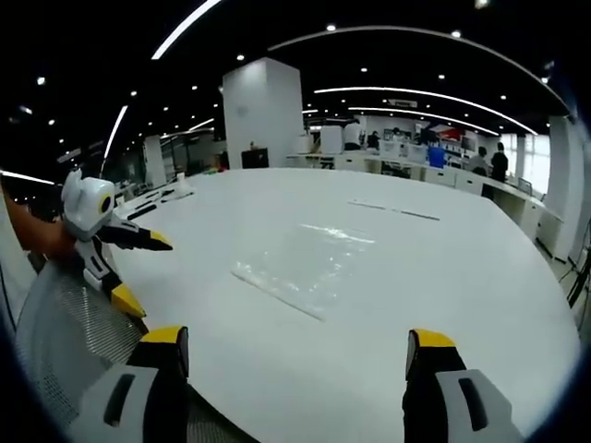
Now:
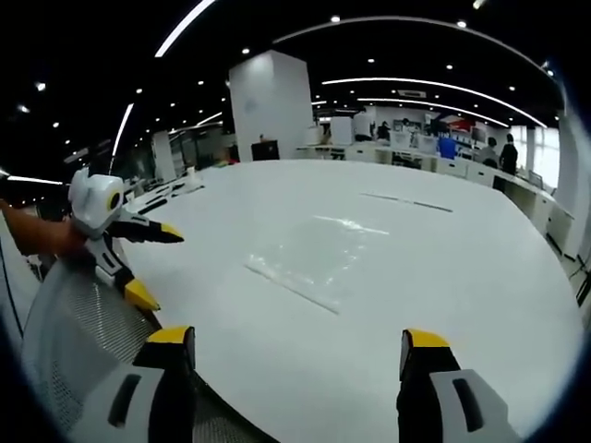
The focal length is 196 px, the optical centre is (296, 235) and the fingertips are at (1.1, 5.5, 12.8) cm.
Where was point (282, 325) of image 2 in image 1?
[267, 331]
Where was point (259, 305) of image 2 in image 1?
[245, 311]
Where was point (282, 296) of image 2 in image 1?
[267, 303]
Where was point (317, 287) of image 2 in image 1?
[302, 294]
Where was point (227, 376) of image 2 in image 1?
[216, 381]
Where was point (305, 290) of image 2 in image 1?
[289, 297]
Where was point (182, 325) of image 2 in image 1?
[175, 325]
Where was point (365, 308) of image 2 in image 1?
[350, 315]
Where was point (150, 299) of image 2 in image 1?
[137, 305]
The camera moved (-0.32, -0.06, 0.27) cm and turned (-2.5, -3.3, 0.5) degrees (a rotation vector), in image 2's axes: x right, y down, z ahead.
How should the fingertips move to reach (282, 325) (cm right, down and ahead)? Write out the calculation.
Match in image 1: (267, 331)
Lens distortion: small
Corrected for the turn = (267, 331) rotated by (2.5, 3.3, -0.5) degrees = (280, 320)
Disparity in y = 320 - 325 = -5 px, too small to triangulate
Depth by eye: about 20.3 cm
Right of the camera: about -1.6 cm
Down from the camera: about 10.1 cm
From the fingertips = (right, down, depth) - fingertips = (-1.6, 10.1, 20.3) - (1.1, 5.5, 12.8) = (-2.7, 4.6, 7.5) cm
Is that point where the fingertips would close? no
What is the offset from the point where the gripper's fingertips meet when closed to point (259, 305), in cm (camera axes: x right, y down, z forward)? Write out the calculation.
Match in image 1: (245, 311)
Lens distortion: small
Corrected for the turn = (245, 311) rotated by (2.5, 3.3, -0.5) degrees = (258, 301)
Disparity in y = 301 - 305 = -4 px, too small to triangulate
Depth by eye: about 23.2 cm
Right of the camera: about -4.5 cm
Down from the camera: about 8.7 cm
From the fingertips = (right, down, depth) - fingertips = (-4.5, 8.7, 23.2) - (1.1, 5.5, 12.8) = (-5.6, 3.2, 10.4) cm
Is that point where the fingertips would close? no
